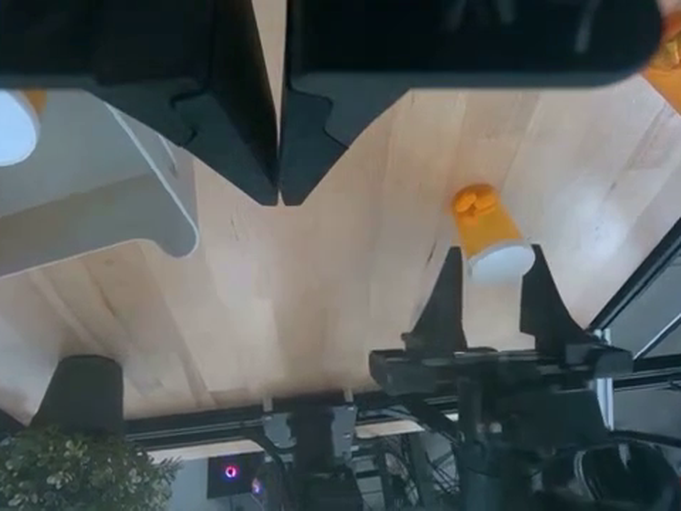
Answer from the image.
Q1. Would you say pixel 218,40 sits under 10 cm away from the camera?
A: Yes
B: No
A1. A

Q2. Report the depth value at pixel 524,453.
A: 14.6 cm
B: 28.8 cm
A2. B

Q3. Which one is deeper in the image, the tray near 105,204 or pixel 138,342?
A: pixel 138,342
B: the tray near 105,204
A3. A

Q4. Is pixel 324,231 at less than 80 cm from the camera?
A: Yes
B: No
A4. A

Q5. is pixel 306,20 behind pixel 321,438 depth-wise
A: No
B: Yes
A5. A

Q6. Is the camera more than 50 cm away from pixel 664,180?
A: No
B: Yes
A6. A

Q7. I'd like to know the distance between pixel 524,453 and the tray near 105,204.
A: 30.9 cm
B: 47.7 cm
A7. A

